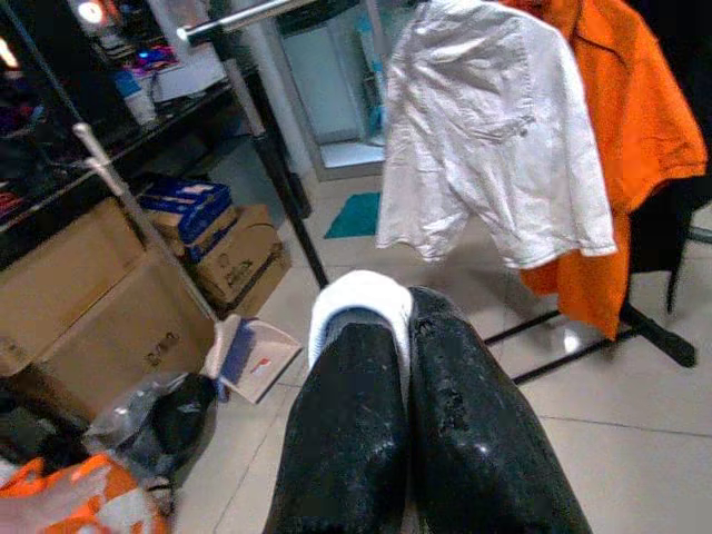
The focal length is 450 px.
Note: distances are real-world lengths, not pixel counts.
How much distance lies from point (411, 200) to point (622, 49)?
39.9 cm

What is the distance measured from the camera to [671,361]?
93.6cm

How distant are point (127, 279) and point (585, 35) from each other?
3.885ft

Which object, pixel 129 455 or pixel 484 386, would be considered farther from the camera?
pixel 129 455

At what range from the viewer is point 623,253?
2.477 feet

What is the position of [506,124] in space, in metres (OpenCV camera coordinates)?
(0.228, -0.209, 0.668)

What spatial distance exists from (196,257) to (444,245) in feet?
2.713

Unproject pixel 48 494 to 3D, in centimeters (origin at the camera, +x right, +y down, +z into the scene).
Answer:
(-58.1, 43.8, 84.4)

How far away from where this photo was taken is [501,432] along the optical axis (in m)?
0.059

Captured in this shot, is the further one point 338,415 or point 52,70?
point 52,70

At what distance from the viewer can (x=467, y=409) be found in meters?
0.062

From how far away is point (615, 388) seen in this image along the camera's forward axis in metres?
0.932

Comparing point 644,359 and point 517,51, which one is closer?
point 517,51

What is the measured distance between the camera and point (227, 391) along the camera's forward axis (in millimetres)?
1274

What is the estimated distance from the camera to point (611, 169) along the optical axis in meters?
0.650

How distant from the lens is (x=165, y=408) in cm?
114.6

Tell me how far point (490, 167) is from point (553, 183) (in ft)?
0.327

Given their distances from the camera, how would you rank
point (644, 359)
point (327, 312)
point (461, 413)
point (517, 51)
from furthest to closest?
point (644, 359), point (517, 51), point (327, 312), point (461, 413)

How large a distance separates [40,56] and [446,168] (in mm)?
988

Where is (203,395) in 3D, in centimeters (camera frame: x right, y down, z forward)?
(-40.9, 35.6, 119.6)

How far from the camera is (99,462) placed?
33.56 inches

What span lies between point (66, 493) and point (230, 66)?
82.9cm

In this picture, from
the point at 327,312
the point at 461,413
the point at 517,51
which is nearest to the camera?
the point at 461,413
